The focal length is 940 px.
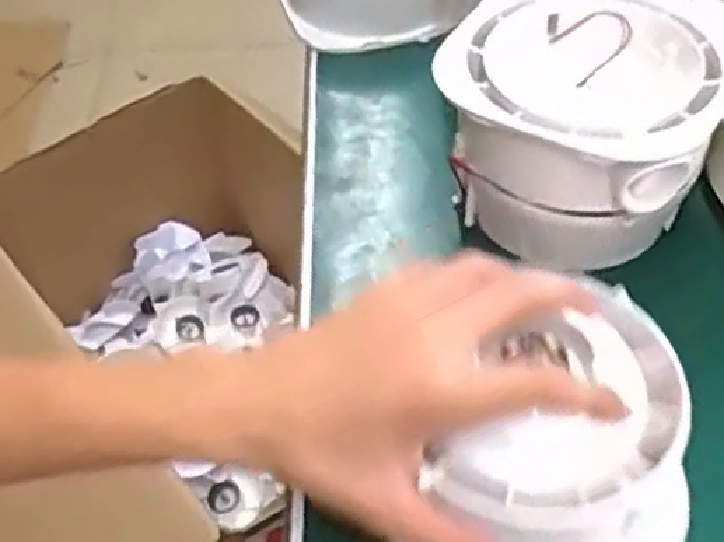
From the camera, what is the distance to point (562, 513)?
0.378m

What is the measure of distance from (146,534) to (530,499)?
0.473 metres

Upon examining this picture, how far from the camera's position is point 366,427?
374 mm

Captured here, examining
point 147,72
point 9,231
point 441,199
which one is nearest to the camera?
point 441,199

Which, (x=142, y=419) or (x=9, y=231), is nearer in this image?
(x=142, y=419)

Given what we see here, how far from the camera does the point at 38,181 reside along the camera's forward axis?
112.4cm

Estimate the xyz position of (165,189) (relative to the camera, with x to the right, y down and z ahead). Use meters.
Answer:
(-0.253, -0.105, 1.201)

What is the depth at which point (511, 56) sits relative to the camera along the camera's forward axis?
498 mm

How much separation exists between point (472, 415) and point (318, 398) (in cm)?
6.1

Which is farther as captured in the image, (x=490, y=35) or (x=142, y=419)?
(x=490, y=35)

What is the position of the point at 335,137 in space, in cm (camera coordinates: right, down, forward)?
(-1.7, -8.6, 60.3)

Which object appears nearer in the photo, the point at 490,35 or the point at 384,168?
the point at 490,35

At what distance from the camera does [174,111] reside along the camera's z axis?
1168mm

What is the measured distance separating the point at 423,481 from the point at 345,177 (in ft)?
0.788

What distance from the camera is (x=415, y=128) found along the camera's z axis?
0.606 metres

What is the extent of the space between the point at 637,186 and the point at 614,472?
145 millimetres

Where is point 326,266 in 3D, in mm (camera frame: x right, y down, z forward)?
(-20, -2, 529)

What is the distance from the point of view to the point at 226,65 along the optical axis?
6.117 ft

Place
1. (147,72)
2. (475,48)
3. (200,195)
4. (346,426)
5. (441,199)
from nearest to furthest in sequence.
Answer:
(346,426), (475,48), (441,199), (200,195), (147,72)

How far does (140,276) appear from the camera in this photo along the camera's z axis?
1325mm

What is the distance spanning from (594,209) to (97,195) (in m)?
0.821

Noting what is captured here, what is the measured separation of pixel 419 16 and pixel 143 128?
1.971 ft

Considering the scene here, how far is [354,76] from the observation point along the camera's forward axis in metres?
0.650
